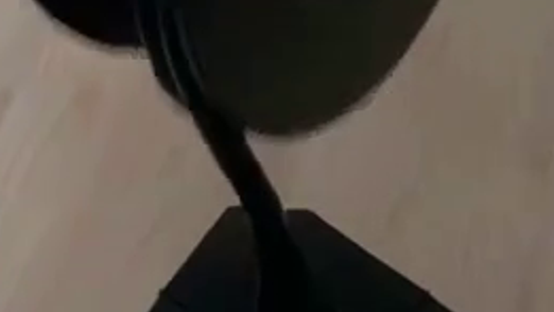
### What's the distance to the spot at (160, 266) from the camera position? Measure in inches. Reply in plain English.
From where the picture was taken, the spot at (160, 266) is about 9.5 inches away.

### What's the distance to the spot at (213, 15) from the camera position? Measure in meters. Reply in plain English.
The estimated depth of the spot at (213, 15) from the camera is 0.078 meters.

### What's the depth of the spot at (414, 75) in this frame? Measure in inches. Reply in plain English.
The z-distance from the camera to the spot at (414, 75) is 10.7 inches.

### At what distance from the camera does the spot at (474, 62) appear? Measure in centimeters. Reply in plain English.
The spot at (474, 62) is at a depth of 27.1 centimeters.

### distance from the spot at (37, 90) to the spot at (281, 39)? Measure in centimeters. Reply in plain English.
The distance separating the spot at (37, 90) and the spot at (281, 39) is roughly 22.7 centimeters.

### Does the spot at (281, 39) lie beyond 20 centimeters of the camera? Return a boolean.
False

